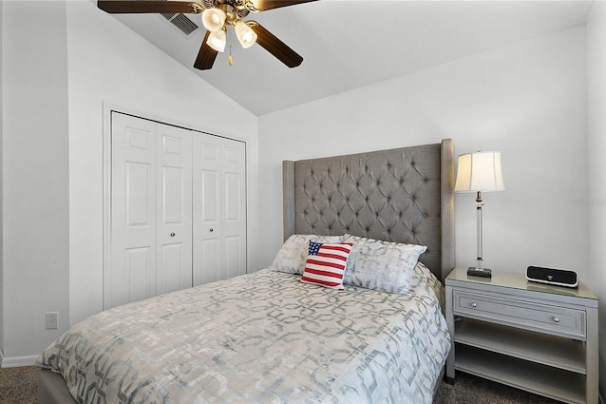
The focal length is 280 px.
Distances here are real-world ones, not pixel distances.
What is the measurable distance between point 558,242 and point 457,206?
62 cm

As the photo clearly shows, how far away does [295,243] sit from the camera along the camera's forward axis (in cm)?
248

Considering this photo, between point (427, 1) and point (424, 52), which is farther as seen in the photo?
point (424, 52)

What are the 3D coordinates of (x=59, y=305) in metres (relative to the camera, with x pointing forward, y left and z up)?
(2.14, 1.86, -0.79)

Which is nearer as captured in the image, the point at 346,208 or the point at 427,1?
the point at 427,1

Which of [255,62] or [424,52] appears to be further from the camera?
[255,62]

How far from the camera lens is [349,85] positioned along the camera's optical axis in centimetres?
262

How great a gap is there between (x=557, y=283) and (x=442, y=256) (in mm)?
642

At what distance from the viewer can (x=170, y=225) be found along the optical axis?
266cm

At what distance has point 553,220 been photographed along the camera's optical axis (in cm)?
184

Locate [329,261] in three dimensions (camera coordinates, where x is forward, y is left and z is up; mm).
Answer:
(1997, -186, -426)

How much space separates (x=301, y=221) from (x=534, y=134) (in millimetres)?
1992

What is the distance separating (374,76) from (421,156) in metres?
0.84

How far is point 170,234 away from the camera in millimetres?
2660

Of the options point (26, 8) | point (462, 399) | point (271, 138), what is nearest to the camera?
point (462, 399)

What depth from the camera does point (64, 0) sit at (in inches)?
84.3

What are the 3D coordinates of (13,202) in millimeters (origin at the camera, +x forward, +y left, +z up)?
(2098, 2165, 0)

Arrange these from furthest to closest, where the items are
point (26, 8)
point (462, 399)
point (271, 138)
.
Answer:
point (271, 138), point (26, 8), point (462, 399)

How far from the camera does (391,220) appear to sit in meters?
2.35

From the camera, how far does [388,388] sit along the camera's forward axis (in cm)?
107

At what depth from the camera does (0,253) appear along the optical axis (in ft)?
6.94

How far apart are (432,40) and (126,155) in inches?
102

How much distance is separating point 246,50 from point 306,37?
0.59 m
